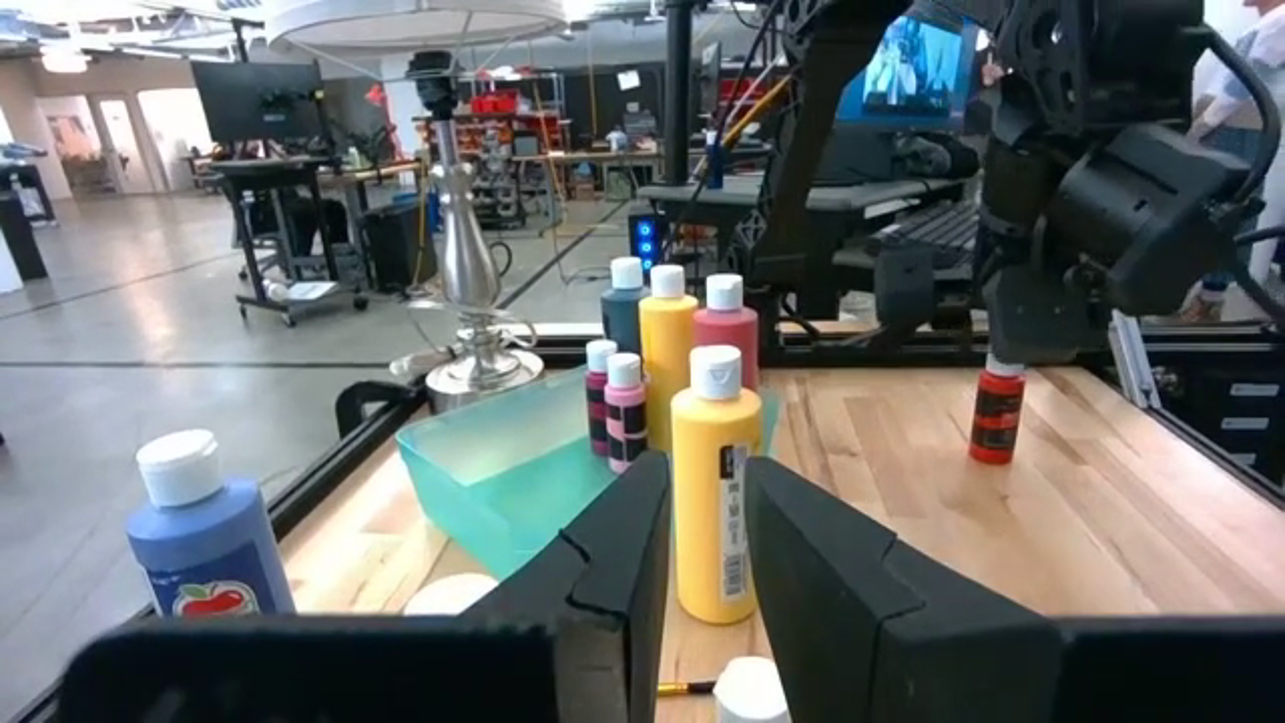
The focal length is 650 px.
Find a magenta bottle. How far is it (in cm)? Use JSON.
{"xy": [725, 320], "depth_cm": 47.4}
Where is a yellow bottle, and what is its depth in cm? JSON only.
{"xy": [715, 408], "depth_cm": 34.3}
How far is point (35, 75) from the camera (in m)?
4.811
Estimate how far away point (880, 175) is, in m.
1.175
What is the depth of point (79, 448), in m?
2.306
